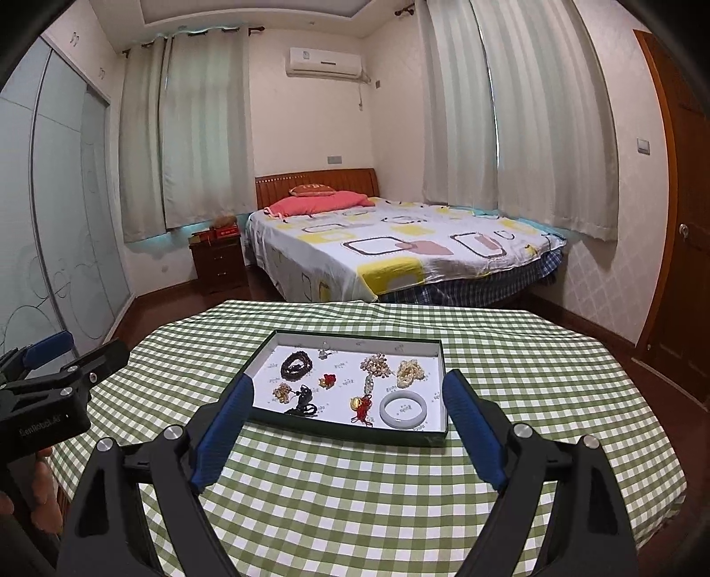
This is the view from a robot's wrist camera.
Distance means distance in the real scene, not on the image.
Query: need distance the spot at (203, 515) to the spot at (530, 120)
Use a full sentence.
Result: Taking depth into account, the spot at (203, 515) and the spot at (530, 120) are 195.8 cm apart.
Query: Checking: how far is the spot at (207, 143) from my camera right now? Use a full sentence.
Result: The spot at (207, 143) lies at roughly 189.7 cm from the camera.
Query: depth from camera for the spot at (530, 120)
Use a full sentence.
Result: Along the camera's viewing axis, the spot at (530, 120) is 108.5 cm out.
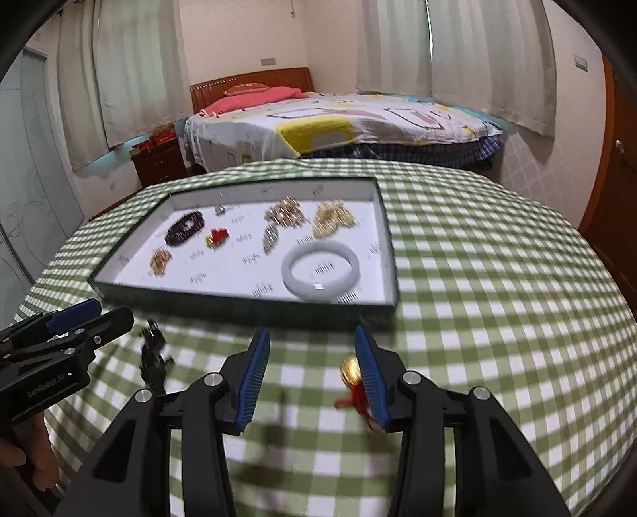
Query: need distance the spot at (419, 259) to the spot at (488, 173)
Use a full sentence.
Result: Taking depth into account, the spot at (419, 259) and the spot at (488, 173) are 158.0 cm apart.
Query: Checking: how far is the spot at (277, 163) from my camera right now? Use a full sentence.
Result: The spot at (277, 163) lies at roughly 48.5 cm from the camera.
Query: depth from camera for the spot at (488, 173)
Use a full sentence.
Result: Along the camera's viewing axis, the spot at (488, 173) is 119.3 cm out.
